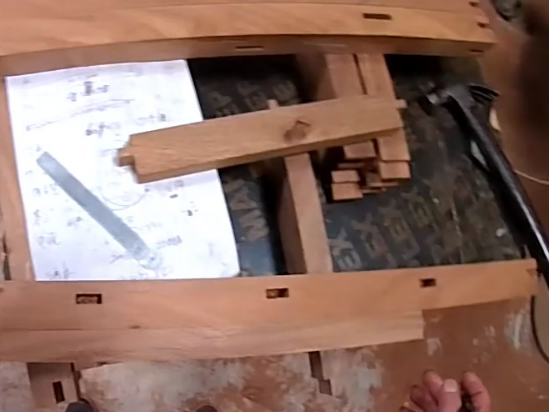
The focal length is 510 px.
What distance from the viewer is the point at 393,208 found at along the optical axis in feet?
2.319

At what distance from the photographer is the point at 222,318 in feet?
1.568

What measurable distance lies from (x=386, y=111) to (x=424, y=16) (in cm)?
16.4

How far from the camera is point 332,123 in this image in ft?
1.878

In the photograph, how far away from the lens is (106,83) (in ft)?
1.773

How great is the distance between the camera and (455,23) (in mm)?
657

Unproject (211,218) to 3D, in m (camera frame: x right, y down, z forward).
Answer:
(-0.066, 0.013, 0.534)

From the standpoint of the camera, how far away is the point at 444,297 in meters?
0.561

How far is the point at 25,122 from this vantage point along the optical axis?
50.5 centimetres

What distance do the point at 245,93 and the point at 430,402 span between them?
0.452 metres

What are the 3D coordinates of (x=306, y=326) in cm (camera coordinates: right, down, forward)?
(3.5, 11.8, 50.3)

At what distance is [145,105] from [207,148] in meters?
0.093

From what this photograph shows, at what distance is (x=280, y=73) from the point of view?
0.712 metres

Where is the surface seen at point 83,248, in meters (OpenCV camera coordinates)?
(-0.191, 0.043, 0.490)

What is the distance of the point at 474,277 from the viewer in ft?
1.898

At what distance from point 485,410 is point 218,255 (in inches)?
12.76
